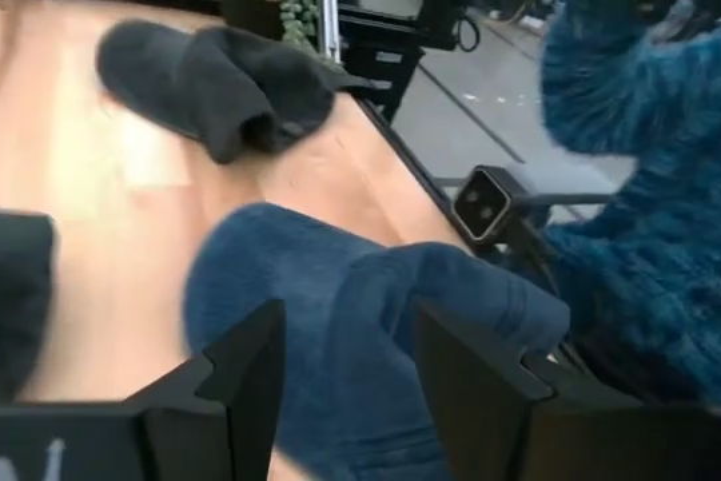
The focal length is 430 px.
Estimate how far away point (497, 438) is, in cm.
6.7
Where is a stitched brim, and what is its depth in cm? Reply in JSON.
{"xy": [140, 48], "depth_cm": 37.8}
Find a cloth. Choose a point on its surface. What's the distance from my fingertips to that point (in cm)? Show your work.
Where the fingertips would meet: pixel (352, 320), depth ~ 11.0 cm
Cloth: pixel (220, 84), depth ~ 34.9 cm
Ahead = object depth - fingertip depth = 34.9 - 11.0 = 23.9 cm
Right of the fingertips ~ -8.4 cm
Down from the fingertips ~ -14.9 cm
Straight-line distance = sqrt(ahead**2 + right**2 + down**2) = sqrt(23.9**2 + (-8.4)**2 + (-14.9)**2) = 29.4 cm
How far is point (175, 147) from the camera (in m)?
0.35
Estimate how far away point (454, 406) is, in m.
0.08
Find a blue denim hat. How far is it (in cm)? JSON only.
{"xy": [357, 433], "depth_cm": 17.8}
